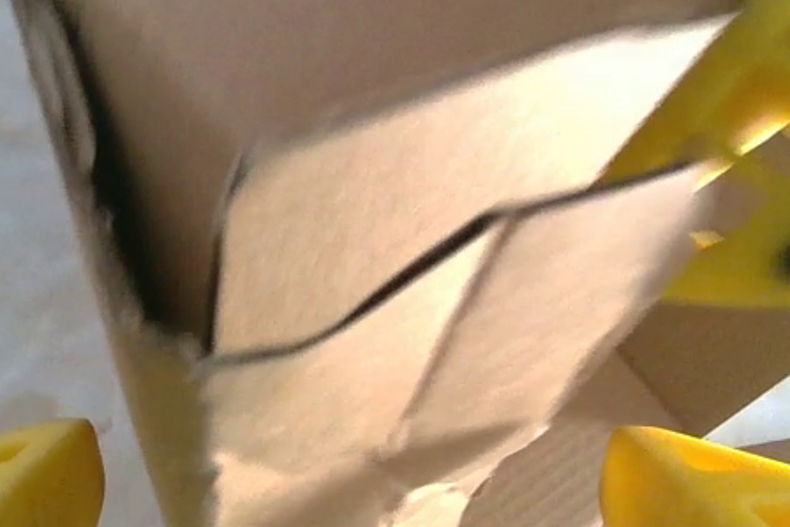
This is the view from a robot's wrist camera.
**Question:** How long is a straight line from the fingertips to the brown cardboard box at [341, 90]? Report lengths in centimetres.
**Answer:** 6.4 centimetres

